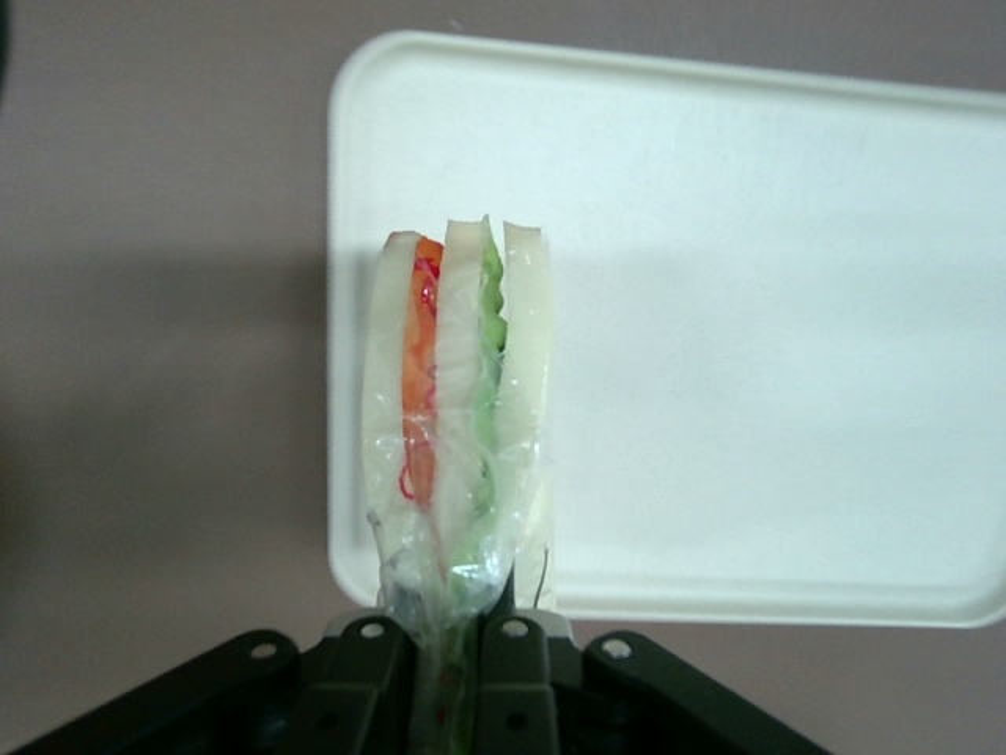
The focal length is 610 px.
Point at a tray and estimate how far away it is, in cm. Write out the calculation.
Pixel: (753, 315)
Endpoints: (660, 620), (675, 60)
Span in the image = √((675 − 660)² + (620 − 60)²) = 560 px
Real span ≈ 28.0 cm
Depth = focal length × real span ÷ span in the image = 610 × 28.0 ÷ 560 = 30.5 cm
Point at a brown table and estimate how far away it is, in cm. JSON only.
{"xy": [156, 315], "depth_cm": 27.6}
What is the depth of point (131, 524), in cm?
30.3
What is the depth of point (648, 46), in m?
0.259
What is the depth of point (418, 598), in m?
0.123
